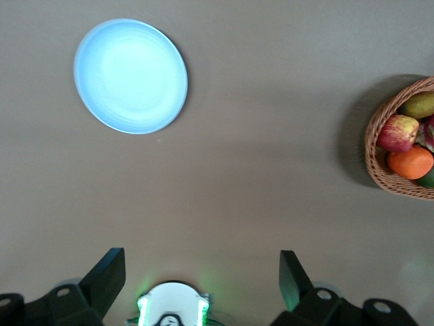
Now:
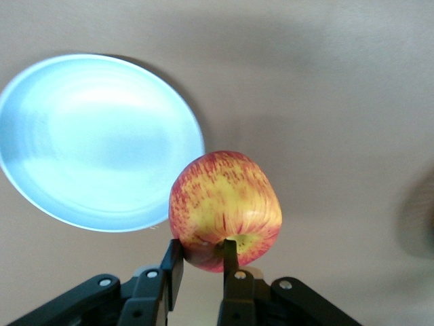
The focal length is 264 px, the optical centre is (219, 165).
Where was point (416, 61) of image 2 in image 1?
[315, 23]
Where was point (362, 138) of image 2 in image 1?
[292, 76]
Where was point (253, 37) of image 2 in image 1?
[213, 13]
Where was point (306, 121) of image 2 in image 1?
[252, 64]
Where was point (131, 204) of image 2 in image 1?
[147, 119]
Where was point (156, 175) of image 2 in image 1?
[162, 98]
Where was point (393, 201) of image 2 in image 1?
[328, 127]
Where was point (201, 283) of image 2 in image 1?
[195, 193]
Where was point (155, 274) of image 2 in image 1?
on the gripper
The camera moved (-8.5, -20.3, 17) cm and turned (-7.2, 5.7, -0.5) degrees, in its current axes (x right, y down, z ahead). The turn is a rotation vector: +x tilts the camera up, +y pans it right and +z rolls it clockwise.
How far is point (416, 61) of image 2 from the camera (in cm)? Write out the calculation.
In image 1: (315, 23)
Lens distortion: small
With the camera's turn undone = (315, 23) rotated by (7.2, -5.7, 0.5) degrees = (294, -17)
Parallax in x = 294 − 416 = -122 px
Pixels from centre = 294 − 219 = 75 px
Depth = (focal length × move right − pixels from centre × move ahead) / parallax = (264 × (-8.5) − 75 × 17) / (-122) = (-2244 − 1275) / (-122) = -3519 / (-122) = 28.8 cm
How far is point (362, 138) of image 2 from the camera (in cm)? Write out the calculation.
In image 1: (292, 76)
Lens distortion: small
With the camera's turn undone = (292, 76) rotated by (7.2, -5.7, 0.5) degrees = (268, 40)
Parallax in y = 40 − 138 = -98 px
Pixels from centre = 40 − 165 = -125 px
Depth = (focal length × move down − pixels from centre × move ahead) / parallax = (264 × (-20.3) − (-125) × 17) / (-98) = (-5359.2 − (-2125)) / (-98) = -3234.2 / (-98) = 33.0 cm
